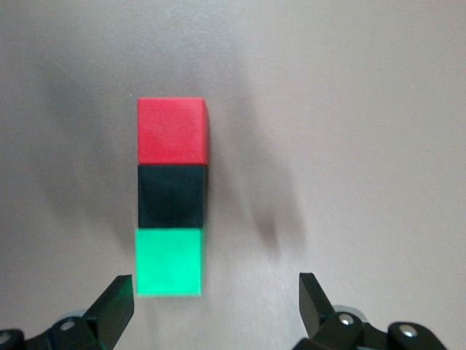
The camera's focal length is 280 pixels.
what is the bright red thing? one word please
block
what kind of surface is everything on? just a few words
a smooth, plain grey surface
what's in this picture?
three coloured blocks sit in a line on a plain grey surface, with two black gripper fingers reaching in from the bottom corners.
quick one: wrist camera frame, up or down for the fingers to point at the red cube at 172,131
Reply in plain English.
Move the hand up.
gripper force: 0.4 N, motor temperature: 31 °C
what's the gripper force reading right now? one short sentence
the gripper force is 0.4 N.
